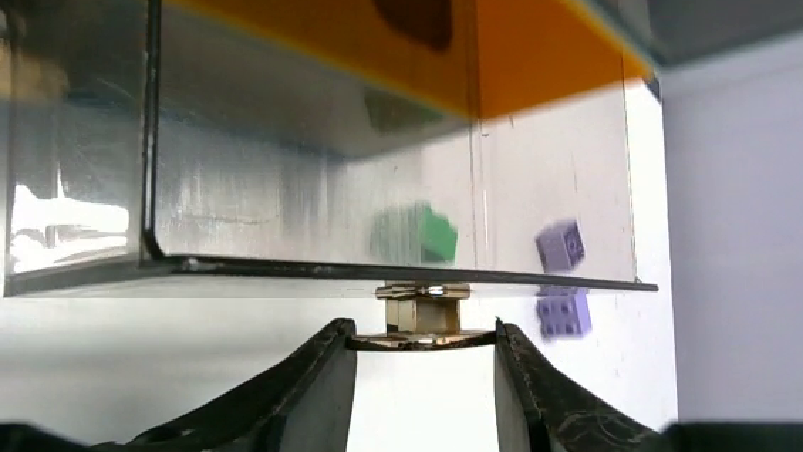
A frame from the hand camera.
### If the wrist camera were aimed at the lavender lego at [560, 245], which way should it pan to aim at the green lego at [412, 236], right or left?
left

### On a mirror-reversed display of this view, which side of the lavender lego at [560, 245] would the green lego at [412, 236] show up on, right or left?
right

